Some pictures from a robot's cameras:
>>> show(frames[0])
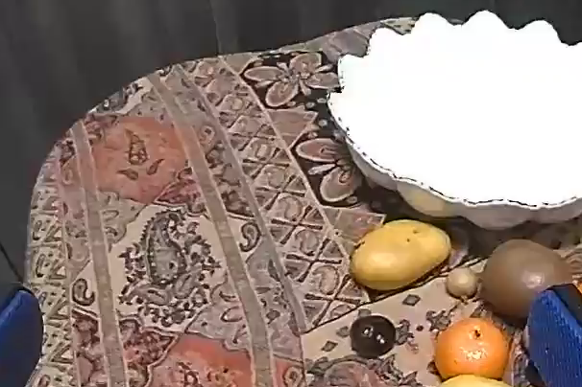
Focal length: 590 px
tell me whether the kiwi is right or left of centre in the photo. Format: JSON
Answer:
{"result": "right"}
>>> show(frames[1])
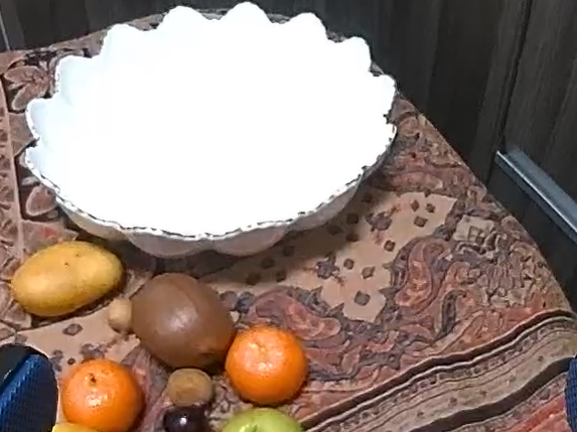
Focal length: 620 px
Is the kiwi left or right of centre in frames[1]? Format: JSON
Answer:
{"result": "left"}
